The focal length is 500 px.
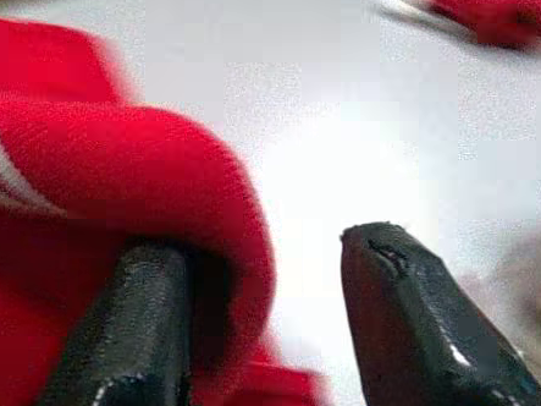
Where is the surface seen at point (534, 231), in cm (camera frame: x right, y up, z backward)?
(16.2, -1.8, -32.2)

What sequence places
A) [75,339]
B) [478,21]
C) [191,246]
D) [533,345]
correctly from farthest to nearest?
[478,21] → [533,345] → [191,246] → [75,339]

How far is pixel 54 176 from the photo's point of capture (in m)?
0.074

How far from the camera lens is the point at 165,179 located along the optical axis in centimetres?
7.6

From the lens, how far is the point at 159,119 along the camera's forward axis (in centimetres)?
8.0

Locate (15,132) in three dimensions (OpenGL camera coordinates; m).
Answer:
(-0.039, 0.011, -0.074)

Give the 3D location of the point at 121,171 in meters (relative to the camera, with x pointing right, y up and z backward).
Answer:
(-0.023, 0.005, -0.074)

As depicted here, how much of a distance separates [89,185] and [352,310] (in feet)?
0.167

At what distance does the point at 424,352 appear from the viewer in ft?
0.214

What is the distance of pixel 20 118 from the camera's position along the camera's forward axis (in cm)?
7.6

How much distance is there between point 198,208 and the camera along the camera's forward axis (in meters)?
0.078

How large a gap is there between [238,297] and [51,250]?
34mm

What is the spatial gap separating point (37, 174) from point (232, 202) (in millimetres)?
31

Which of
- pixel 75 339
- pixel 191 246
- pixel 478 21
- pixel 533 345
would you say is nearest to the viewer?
pixel 75 339

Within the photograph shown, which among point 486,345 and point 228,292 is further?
point 228,292

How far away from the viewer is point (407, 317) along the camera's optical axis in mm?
70

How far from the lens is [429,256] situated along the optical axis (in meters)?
0.080

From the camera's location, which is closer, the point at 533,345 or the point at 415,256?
the point at 415,256

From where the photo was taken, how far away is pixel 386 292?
76 millimetres

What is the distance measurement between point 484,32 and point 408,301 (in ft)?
1.832

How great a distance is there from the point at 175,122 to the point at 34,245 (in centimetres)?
3.4
